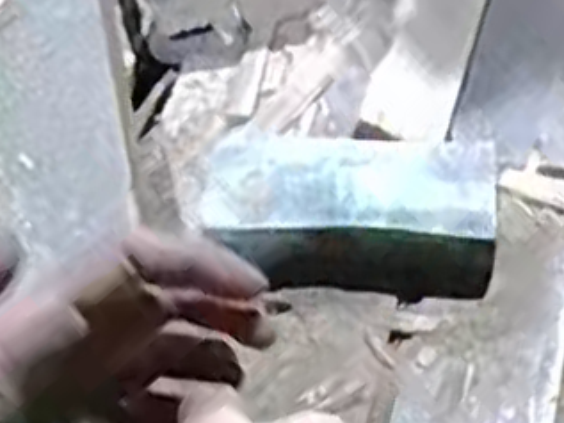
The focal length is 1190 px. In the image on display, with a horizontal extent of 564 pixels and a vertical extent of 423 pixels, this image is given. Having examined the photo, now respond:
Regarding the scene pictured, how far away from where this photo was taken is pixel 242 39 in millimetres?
799

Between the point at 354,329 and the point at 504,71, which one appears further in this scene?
the point at 504,71

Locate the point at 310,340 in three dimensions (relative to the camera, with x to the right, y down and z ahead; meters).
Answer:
(0.016, 0.072, 0.658)

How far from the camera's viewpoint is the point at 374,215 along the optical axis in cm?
65.7

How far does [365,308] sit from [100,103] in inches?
7.27

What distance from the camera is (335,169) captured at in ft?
2.19

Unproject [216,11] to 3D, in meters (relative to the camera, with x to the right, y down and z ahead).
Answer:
(-0.043, -0.130, 0.776)

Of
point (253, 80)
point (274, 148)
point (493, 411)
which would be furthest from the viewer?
point (253, 80)

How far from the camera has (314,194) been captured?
661 mm

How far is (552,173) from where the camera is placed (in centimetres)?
70.3

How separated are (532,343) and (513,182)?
10.8 centimetres

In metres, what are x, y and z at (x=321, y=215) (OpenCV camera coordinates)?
(0.022, 0.002, 0.658)

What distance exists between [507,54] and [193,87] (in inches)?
8.08

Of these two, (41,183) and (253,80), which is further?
(253,80)

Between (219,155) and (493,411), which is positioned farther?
(219,155)

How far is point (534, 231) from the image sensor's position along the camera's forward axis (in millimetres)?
688

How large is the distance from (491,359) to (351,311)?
0.273 feet

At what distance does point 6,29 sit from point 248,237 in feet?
0.61

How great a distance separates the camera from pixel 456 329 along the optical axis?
0.66 m

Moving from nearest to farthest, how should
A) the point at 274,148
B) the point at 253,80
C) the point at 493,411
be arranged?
the point at 493,411
the point at 274,148
the point at 253,80

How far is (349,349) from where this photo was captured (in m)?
0.65

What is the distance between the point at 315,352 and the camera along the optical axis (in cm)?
65.2

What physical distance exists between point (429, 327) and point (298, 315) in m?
0.07
